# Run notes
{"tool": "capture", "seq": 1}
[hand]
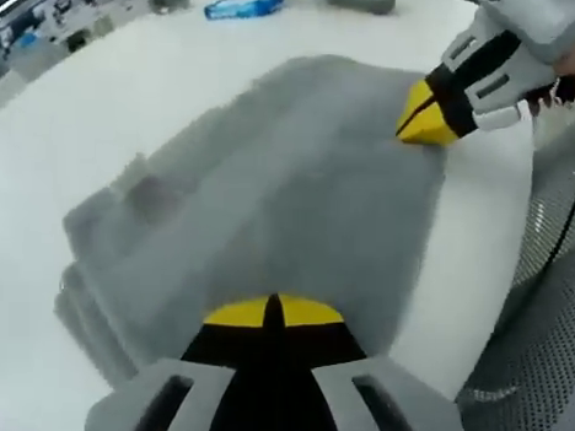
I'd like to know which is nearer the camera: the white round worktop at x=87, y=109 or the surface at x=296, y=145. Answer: the surface at x=296, y=145
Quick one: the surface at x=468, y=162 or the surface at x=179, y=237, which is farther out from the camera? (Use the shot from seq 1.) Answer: the surface at x=468, y=162
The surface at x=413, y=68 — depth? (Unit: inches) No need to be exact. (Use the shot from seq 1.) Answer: roughly 11 inches
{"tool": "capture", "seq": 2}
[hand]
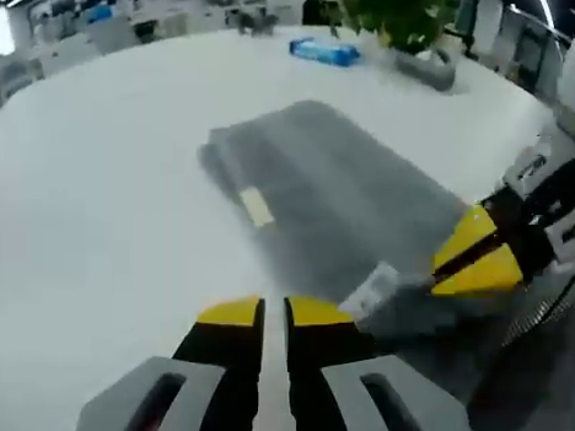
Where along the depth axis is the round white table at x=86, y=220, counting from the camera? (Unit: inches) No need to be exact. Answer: roughly 8 inches
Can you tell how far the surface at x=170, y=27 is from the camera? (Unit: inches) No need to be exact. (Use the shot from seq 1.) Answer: roughly 18 inches
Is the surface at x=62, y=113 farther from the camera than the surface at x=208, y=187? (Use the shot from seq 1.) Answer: yes
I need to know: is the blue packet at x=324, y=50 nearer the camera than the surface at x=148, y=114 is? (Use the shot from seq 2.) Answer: no
